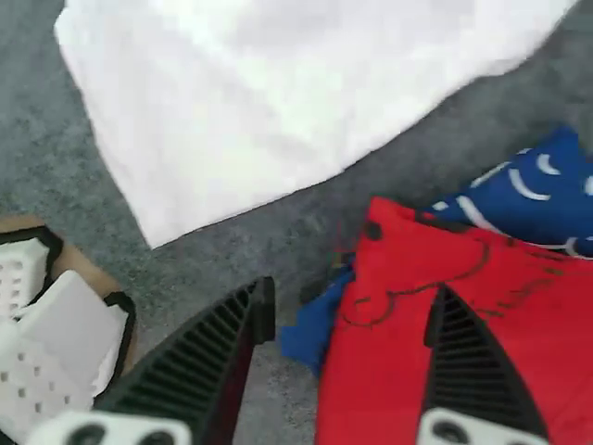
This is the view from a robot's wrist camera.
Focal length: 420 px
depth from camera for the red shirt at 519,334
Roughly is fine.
21 cm
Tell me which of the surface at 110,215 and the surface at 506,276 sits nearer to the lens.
the surface at 506,276
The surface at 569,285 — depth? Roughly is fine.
19 cm
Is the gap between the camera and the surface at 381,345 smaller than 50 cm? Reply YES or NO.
YES
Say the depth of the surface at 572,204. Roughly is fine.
20 cm
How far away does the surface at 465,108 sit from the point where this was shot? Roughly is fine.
20 cm
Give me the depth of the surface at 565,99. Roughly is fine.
20 cm
